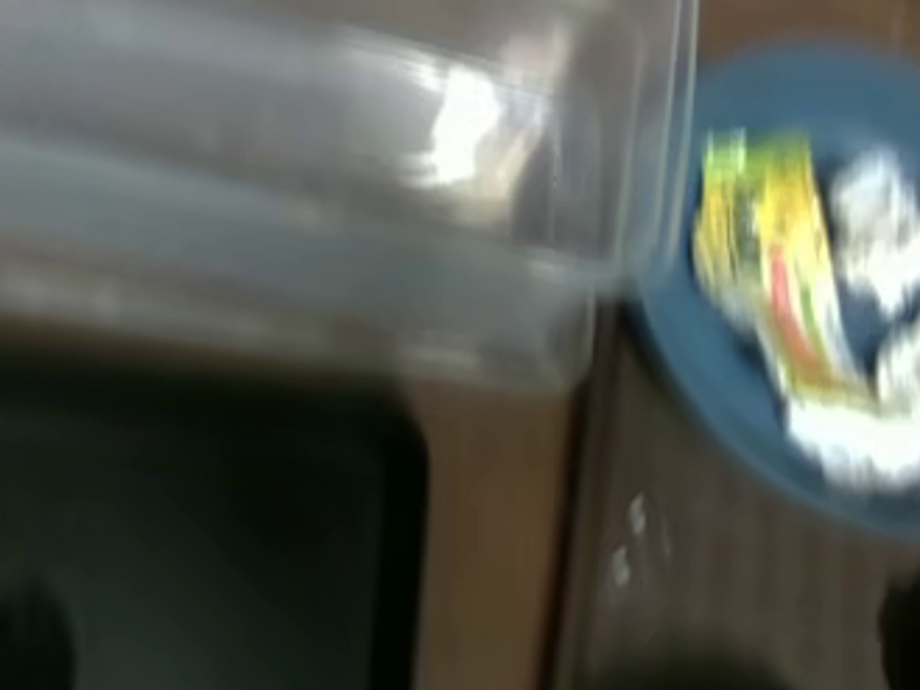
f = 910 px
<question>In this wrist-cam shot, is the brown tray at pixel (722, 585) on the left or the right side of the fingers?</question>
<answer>right</answer>
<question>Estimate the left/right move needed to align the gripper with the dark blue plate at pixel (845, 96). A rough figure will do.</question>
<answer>right 6 inches</answer>
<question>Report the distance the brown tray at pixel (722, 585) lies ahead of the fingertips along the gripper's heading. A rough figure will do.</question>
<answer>7 inches</answer>
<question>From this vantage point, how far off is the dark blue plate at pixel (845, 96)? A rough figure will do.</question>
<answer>15 inches</answer>
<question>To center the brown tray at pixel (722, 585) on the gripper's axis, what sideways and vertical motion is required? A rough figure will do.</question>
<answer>right 4 inches, down 7 inches</answer>
